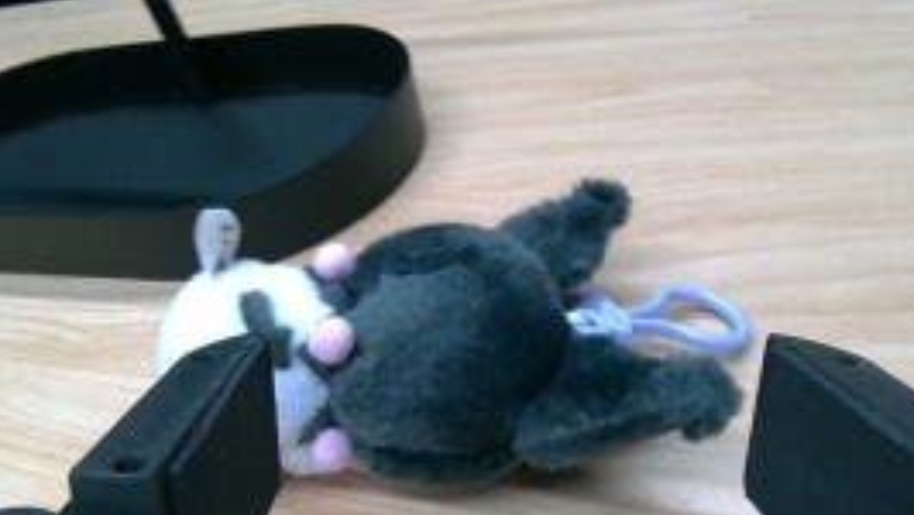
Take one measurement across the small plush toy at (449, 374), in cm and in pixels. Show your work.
True size ≈ 6.0 cm
Opposite edges: (437, 223), (458, 483)
Size in the image = √((458 − 437)² + (483 − 223)²) = 261 px
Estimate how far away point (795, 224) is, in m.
0.229
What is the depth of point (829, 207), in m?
0.231
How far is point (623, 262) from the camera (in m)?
0.233
